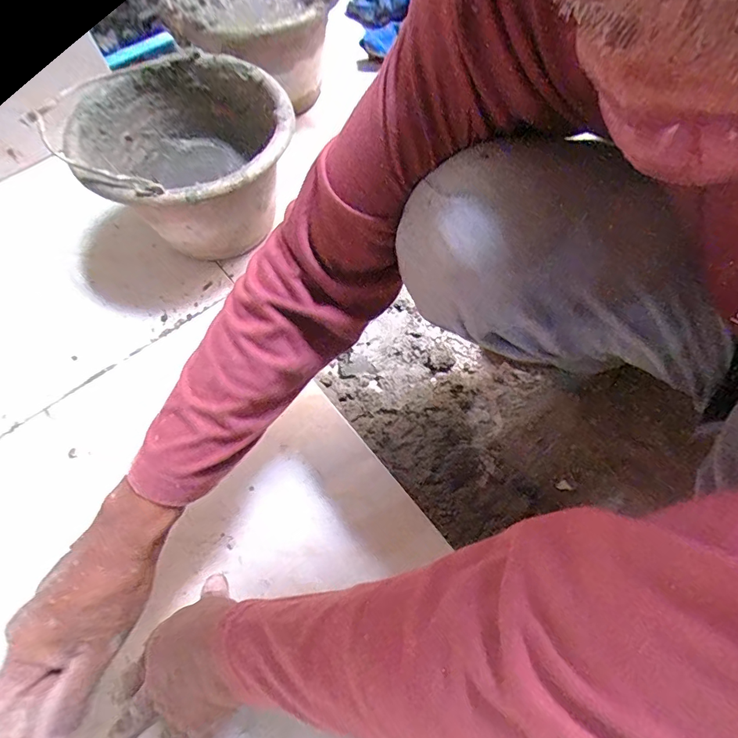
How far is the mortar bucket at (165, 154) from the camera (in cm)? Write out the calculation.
Edge pixels: (37, 129), (295, 129)
Actual span ≈ 33.0 cm
Span in the image = 295 − 37 = 258 px
Focal length ≈ 450 px
Distance from the camera = focal length × actual span ÷ span in the image = 450 × 33.0 ÷ 258 = 57.6 cm
